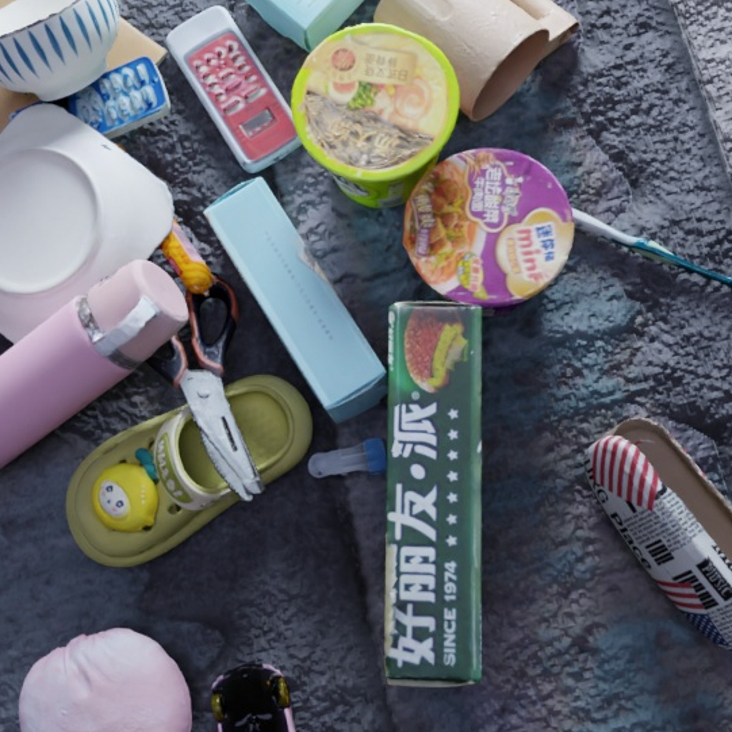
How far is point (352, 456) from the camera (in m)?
0.872
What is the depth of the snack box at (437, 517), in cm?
82.4
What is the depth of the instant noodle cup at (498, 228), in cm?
86.6
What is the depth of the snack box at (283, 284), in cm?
88.6
